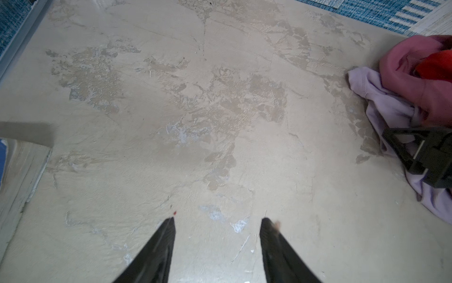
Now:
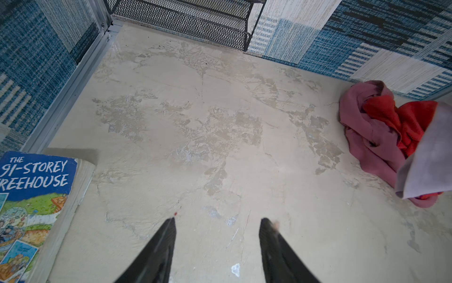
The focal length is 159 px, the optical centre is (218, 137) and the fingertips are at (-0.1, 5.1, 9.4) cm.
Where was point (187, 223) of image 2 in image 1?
[179, 228]
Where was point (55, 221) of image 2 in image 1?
out of view
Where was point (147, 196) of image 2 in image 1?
[124, 190]
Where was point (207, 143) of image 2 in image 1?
[209, 117]
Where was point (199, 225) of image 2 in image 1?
[197, 231]
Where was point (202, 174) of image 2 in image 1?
[201, 161]
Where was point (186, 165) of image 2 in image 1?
[180, 148]
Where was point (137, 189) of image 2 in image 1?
[111, 180]
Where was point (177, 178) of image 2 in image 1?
[167, 166]
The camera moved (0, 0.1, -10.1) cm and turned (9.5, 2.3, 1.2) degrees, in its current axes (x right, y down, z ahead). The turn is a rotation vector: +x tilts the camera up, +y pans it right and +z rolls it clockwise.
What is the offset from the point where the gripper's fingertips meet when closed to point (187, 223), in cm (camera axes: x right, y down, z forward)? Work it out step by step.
Match in image 1: (179, 228)
Lens distortion: small
With the camera's turn undone = (179, 228) rotated by (-9.5, -2.3, -1.2) degrees = (169, 269)
Disparity in y = 269 − 223 = 46 px
Pixels from centre = 269 − 137 = 132 px
Depth = (focal length × move down − pixels from centre × move ahead) / disparity = (159 × 0.1 − 132 × (-10.1)) / 46 = (15.9 − (-1333.2)) / 46 = 1349.1 / 46 = 29.3 cm
Right of the camera ≈ -5.7 cm
Down from the camera ≈ 14.9 cm
Offset = (right, down, depth) − fingertips = (-5.7, 14.9, 29.3) − (-0.1, 5.1, 9.4) = (-5.6, 9.8, 19.9) cm
Between the fingers? no
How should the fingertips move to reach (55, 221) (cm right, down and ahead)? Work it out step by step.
Match in image 1: out of view, so can't triangulate
Estimated depth ≈ 22.3 cm
Right of the camera ≈ -22.9 cm
Down from the camera ≈ 11.1 cm
Offset = (right, down, depth) − fingertips = (-22.9, 11.1, 22.3) − (-0.1, 5.1, 9.4) = (-22.8, 6.0, 12.9) cm
Between the fingers? no
